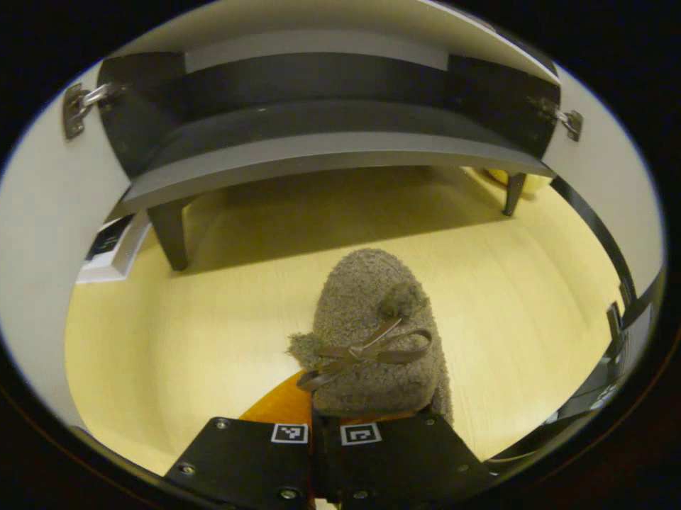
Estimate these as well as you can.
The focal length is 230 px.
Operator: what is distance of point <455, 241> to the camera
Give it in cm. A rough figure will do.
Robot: 23
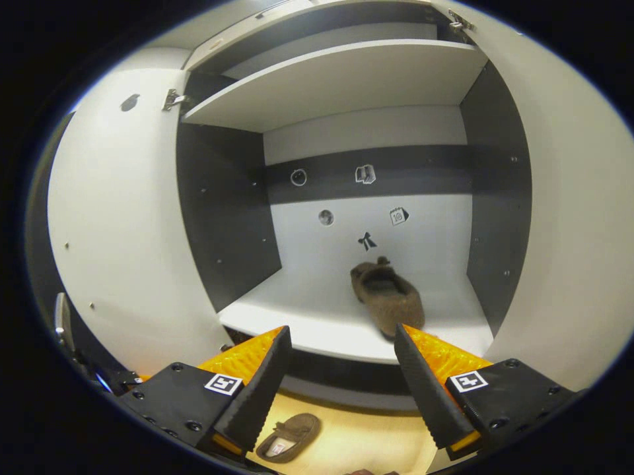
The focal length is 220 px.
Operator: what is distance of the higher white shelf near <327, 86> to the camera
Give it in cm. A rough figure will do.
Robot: 26
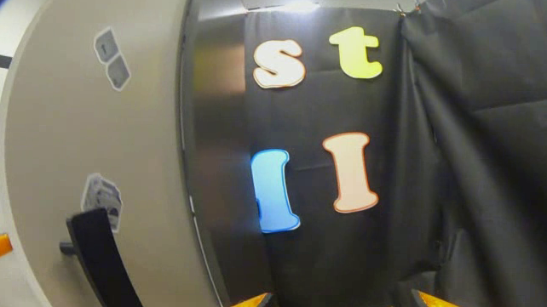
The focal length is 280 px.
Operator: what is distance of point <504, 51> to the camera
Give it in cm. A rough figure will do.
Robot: 43
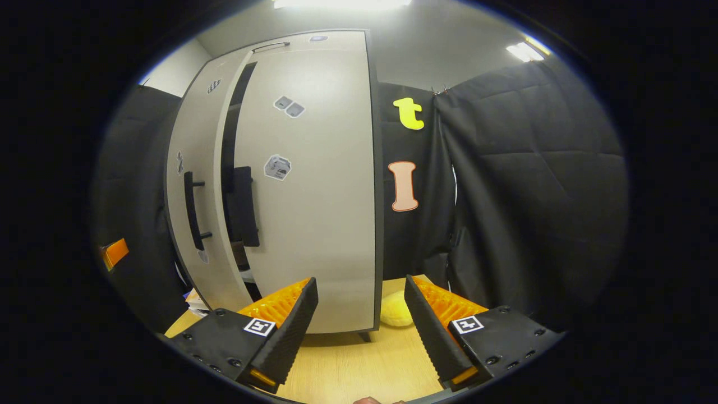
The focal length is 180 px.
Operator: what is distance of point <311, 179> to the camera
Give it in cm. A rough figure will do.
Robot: 28
